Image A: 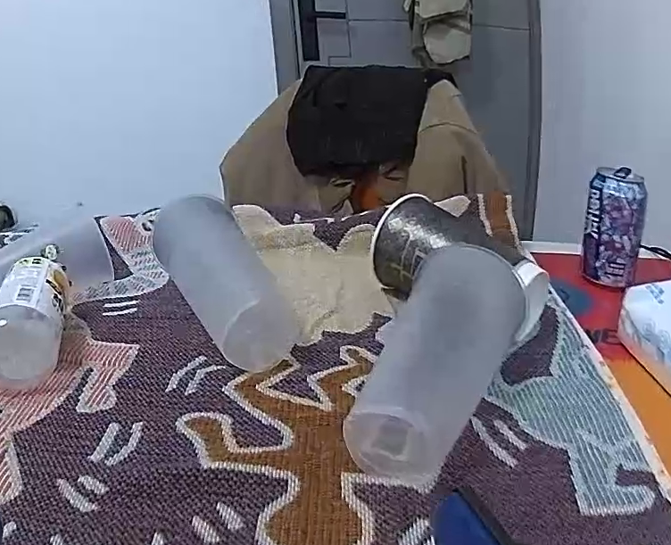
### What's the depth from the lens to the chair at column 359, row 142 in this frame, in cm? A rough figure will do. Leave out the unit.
104

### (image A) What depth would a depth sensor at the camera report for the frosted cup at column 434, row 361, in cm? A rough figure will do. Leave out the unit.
30

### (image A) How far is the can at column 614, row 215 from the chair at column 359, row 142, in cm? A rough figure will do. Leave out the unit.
62

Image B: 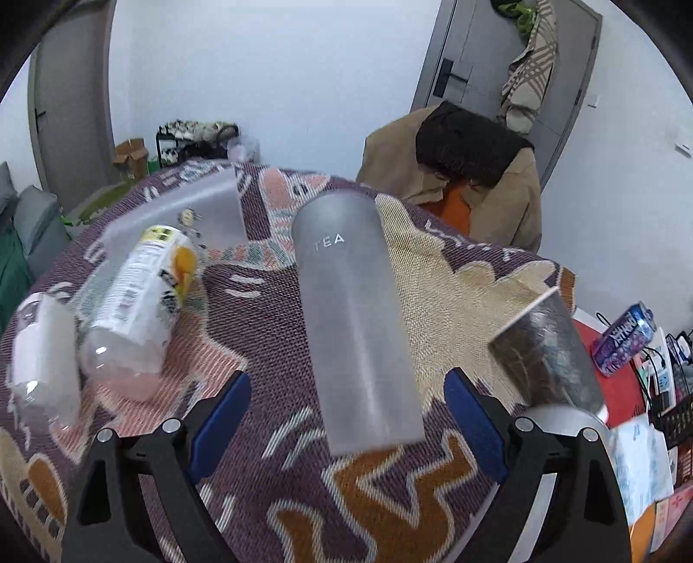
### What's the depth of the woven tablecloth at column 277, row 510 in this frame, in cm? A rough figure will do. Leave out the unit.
12

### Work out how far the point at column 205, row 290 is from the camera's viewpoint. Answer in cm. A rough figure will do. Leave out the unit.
22

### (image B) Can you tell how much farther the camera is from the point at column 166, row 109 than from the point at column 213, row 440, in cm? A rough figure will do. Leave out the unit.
121

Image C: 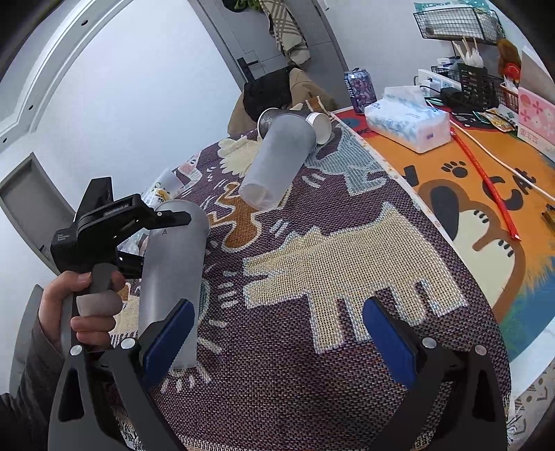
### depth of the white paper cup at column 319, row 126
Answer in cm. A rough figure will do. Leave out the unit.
34

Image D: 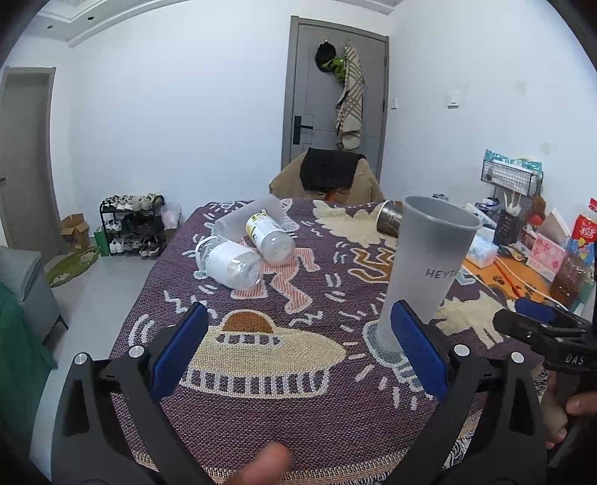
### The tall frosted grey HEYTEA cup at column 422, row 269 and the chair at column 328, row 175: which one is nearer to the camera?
tall frosted grey HEYTEA cup

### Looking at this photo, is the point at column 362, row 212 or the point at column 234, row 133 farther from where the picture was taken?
point at column 234, row 133

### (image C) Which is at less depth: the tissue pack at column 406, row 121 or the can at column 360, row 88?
tissue pack

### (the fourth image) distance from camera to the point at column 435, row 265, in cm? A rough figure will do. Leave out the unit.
18

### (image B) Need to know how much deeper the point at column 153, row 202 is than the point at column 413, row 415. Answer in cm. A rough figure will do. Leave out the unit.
7

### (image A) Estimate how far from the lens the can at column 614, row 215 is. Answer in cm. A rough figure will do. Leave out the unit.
49

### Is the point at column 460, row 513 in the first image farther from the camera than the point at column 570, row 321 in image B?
No

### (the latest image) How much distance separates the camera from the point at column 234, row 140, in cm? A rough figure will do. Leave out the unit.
167

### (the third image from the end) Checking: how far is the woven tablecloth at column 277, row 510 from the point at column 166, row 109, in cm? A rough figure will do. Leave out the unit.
234

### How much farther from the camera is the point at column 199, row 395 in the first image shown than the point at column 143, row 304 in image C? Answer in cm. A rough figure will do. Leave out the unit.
18

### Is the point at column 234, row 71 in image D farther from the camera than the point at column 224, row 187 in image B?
Yes

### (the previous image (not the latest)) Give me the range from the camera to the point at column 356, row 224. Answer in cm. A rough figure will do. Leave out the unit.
21

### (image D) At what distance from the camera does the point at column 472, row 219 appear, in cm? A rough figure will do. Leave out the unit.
18

